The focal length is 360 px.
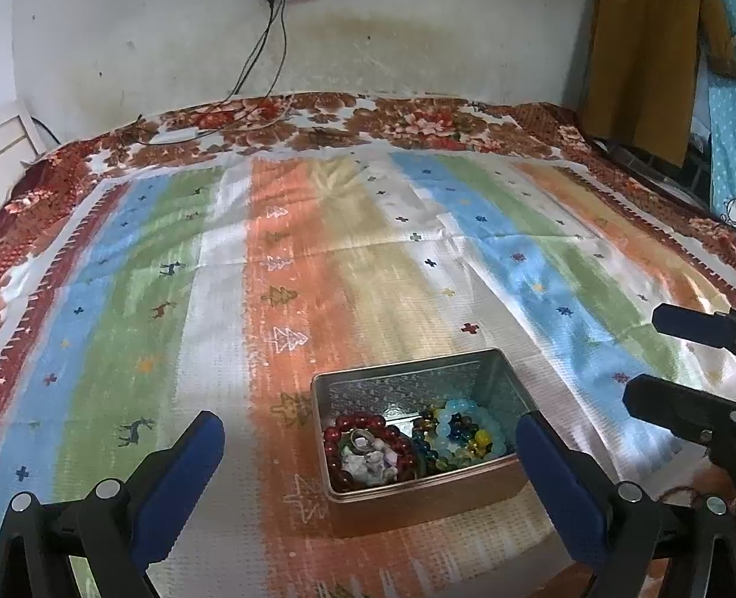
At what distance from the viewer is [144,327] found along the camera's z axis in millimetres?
339

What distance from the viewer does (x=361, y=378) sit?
242 mm

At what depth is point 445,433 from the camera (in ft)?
0.86

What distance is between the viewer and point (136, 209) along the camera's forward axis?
1.837 feet

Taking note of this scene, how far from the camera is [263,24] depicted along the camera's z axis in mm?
824

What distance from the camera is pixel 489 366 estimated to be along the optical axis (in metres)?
0.26

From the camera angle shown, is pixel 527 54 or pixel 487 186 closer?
pixel 487 186

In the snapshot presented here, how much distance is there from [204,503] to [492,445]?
219 mm

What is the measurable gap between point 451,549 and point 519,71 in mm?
1457

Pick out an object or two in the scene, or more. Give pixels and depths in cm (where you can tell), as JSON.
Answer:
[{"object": "striped blanket", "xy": [304, 257], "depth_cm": 45.7}, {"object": "dark red beaded bracelet", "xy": [364, 447]}, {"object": "metal tin", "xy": [498, 384], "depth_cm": 25.5}]

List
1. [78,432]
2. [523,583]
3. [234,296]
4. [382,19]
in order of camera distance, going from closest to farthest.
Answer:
[523,583]
[78,432]
[234,296]
[382,19]

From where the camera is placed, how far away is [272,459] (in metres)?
0.24

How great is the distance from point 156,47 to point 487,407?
48.66 inches

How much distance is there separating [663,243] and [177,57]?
1393 millimetres

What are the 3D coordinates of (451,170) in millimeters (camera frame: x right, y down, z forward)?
(185, -289, 759)

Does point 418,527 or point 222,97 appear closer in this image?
point 418,527

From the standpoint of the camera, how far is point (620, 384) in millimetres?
309

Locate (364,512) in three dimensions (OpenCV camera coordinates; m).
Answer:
(-0.002, 0.117, 0.174)
